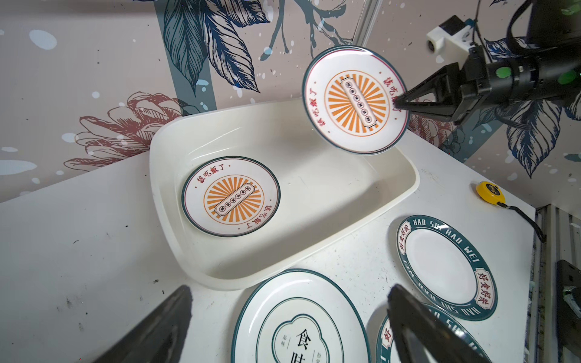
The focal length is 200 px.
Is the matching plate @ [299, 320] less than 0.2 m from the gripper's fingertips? No.
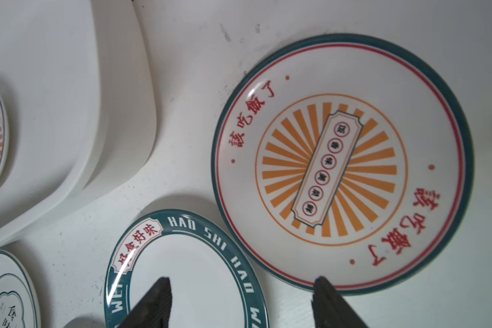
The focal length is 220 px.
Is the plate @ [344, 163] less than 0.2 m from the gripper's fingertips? Yes.
